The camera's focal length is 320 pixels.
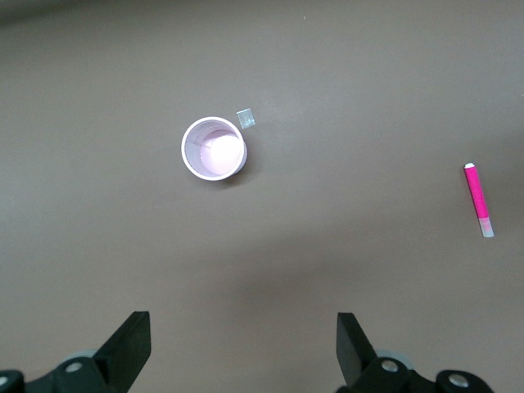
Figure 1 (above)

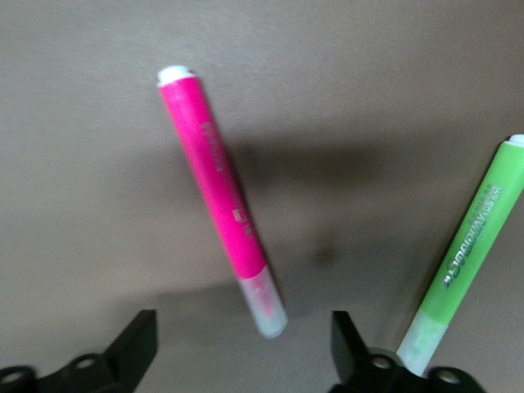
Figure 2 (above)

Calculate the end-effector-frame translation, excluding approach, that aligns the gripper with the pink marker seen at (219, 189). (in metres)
0.010 metres left; 0.069 metres up.
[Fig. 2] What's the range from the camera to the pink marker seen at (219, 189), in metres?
0.140 metres.
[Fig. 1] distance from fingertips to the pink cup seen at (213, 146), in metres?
0.411 metres.
